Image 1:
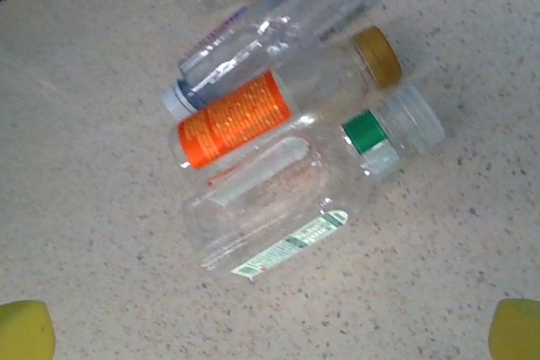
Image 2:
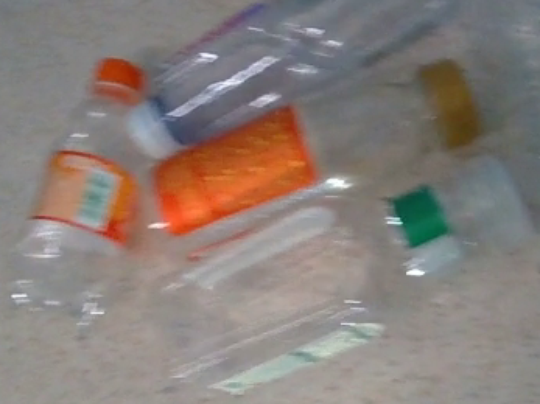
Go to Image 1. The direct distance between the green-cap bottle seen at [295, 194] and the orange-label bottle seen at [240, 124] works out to 0.059 m.
